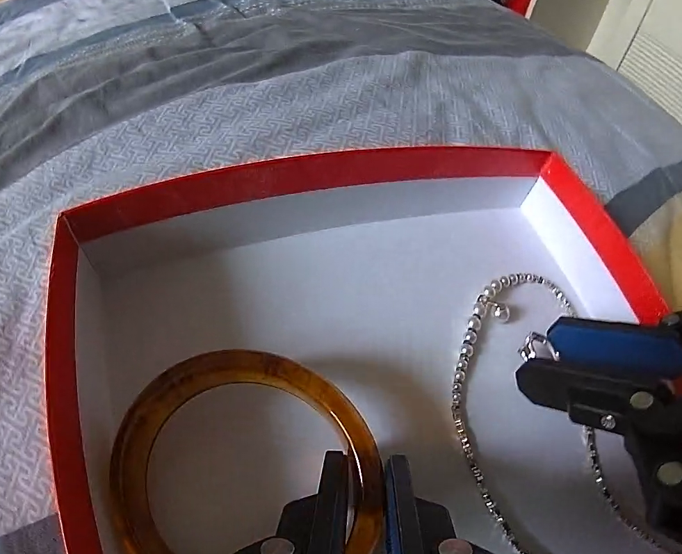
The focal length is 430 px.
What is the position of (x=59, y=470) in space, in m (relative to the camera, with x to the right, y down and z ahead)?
(-0.067, 0.041, 0.077)

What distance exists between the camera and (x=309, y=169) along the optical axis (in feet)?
0.484

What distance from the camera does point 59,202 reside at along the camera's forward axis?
0.175 meters

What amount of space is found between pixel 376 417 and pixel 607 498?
9.5cm

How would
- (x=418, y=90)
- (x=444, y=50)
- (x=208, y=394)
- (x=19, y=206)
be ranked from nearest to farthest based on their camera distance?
(x=208, y=394)
(x=19, y=206)
(x=418, y=90)
(x=444, y=50)

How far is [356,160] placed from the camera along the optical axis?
151 mm

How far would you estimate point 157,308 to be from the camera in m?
0.142

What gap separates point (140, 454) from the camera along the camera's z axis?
109 millimetres

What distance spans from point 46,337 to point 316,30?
0.329 m

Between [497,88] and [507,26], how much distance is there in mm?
247

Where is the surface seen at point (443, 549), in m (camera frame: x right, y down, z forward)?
(0.019, 0.052, 0.068)

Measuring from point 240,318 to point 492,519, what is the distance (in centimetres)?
10.8

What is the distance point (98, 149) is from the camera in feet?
0.655

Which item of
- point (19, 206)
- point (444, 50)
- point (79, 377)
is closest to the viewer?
point (79, 377)

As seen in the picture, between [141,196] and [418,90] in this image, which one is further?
[418,90]

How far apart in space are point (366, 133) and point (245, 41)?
170mm

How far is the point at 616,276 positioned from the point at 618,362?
0.150 feet

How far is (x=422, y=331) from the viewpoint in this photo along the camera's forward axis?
0.151 meters

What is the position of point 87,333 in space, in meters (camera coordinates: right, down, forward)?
(-0.080, 0.015, 0.118)

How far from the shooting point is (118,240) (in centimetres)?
13.5

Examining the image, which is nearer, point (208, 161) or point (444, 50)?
point (208, 161)

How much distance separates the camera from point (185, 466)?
0.112 metres
